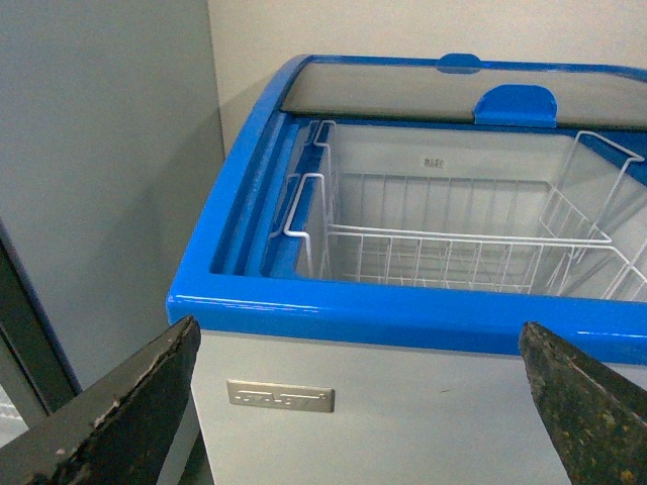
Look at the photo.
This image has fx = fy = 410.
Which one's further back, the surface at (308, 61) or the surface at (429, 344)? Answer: the surface at (308, 61)
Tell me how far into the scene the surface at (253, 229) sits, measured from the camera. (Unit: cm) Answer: 30.5 cm
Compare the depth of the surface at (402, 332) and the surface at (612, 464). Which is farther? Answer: the surface at (402, 332)
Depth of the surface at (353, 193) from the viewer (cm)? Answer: 76.4 cm
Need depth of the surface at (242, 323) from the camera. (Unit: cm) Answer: 23.0 cm
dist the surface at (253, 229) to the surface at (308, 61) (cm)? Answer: 43.6 cm
